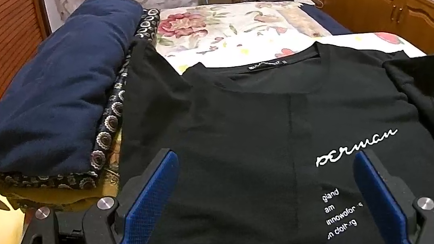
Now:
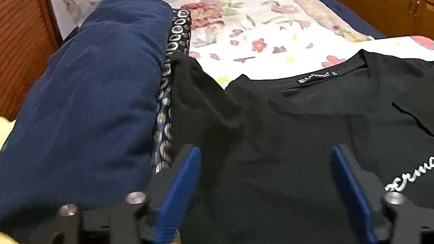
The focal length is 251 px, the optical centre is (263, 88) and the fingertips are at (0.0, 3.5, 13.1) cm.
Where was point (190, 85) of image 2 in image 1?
[142, 60]
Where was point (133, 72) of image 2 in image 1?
[97, 49]
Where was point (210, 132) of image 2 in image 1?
[156, 99]
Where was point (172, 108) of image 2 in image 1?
[127, 78]
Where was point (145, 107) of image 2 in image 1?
[103, 72]
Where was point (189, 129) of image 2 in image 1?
[137, 94]
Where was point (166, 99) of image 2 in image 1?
[125, 73]
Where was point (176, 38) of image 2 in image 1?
[142, 31]
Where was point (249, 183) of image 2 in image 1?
[186, 144]
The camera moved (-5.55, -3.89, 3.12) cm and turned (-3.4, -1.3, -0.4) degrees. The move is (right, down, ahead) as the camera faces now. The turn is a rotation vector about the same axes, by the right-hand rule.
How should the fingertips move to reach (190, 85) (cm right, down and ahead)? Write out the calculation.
Match in image 1: (142, 60)
Lens distortion: too large to triangulate
Depth ≈ 19.8 cm
Right of the camera = (x - centre x) * depth / focal length = (190 - 263) * 19.8 / 251 = -5.8 cm
Down from the camera = (y - centre y) * depth / focal length = (85 - 88) * 19.8 / 251 = -0.2 cm
Offset = (right, down, depth) - fingertips = (-5.8, -0.2, 19.8) - (0.0, 3.5, 13.1) = (-5.8, -3.7, 6.7) cm
Between the fingers? no
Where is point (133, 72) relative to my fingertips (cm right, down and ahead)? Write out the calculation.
Match in image 1: (97, 49)
Lens distortion: too large to triangulate
Depth ≈ 17.0 cm
Right of the camera ≈ -9.8 cm
Down from the camera ≈ -1.2 cm
Offset = (right, down, depth) - fingertips = (-9.8, -1.2, 17.0) - (0.0, 3.5, 13.1) = (-9.8, -4.7, 3.9) cm
Between the fingers? no
